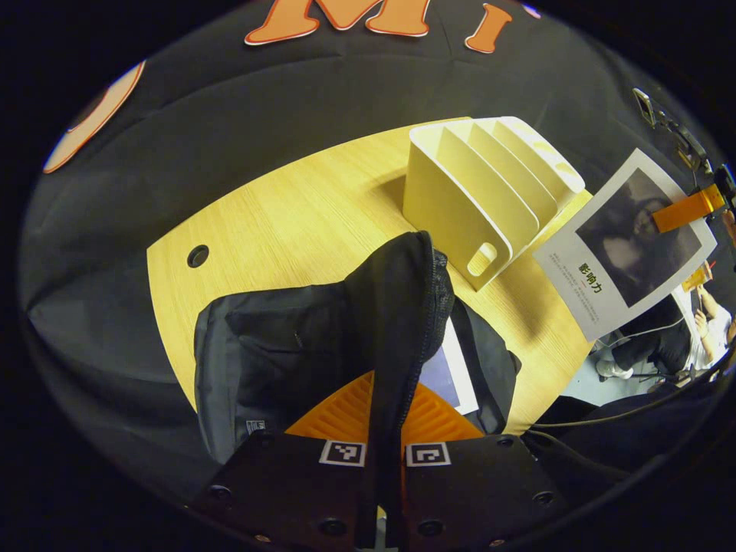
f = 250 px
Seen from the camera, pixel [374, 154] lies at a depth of 54 cm.
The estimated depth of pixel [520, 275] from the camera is 39 cm.
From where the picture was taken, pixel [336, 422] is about 9 cm away.
